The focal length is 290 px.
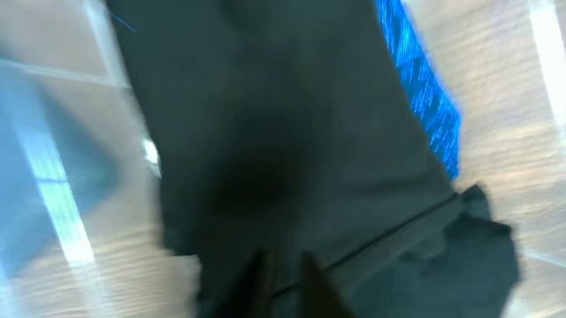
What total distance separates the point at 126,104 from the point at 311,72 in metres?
0.16

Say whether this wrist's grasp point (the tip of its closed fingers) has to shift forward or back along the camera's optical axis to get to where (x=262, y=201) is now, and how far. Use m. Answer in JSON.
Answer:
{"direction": "forward", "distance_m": 0.132}

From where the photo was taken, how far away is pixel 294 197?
0.739ft

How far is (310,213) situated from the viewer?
0.733ft

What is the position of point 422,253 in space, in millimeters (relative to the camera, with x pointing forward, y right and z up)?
(223, 108, -73)

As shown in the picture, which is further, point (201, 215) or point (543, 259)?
point (543, 259)

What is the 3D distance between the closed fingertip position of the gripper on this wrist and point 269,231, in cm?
13.0

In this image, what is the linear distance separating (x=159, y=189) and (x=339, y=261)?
15.7cm

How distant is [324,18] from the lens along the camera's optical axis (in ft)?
0.75

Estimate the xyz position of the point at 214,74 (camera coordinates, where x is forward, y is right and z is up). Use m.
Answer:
(0.234, -0.057, 0.069)

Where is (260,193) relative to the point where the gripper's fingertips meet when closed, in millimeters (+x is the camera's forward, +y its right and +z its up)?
(132, -18, 7)

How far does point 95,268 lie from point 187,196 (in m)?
0.11

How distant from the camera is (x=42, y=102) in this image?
0.777 ft

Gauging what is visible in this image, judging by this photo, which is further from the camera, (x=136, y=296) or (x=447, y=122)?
(x=136, y=296)

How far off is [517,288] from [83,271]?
15.14 inches

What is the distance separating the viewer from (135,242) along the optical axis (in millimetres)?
245

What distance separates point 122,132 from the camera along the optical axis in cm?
24.0

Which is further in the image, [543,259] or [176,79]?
[543,259]

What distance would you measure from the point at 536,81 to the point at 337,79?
0.18 meters

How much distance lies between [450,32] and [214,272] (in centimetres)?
28.0

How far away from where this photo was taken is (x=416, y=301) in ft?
0.72

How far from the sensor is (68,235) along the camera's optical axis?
0.799ft

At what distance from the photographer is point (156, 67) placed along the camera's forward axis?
0.23 metres

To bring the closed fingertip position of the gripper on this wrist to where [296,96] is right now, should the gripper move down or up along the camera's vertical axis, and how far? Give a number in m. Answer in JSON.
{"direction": "up", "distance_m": 0.085}

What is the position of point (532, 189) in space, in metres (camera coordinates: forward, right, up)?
(0.251, 0.220, -0.026)
